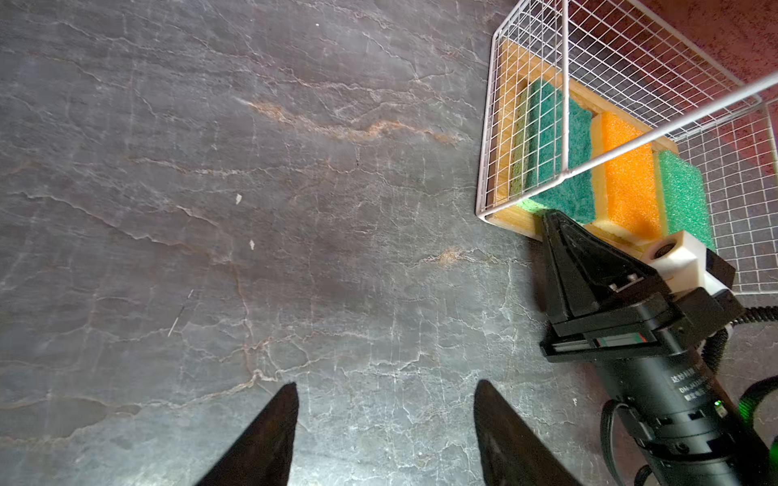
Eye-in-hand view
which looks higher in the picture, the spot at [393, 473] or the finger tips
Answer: the finger tips
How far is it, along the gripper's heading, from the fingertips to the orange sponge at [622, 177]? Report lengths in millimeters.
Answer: 200 millimeters
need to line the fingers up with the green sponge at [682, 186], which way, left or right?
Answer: right
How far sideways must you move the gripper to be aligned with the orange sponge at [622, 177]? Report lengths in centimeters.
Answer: 23 centimeters right
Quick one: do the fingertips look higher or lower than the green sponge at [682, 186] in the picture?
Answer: lower
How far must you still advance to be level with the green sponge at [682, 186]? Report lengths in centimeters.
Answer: 23 centimeters
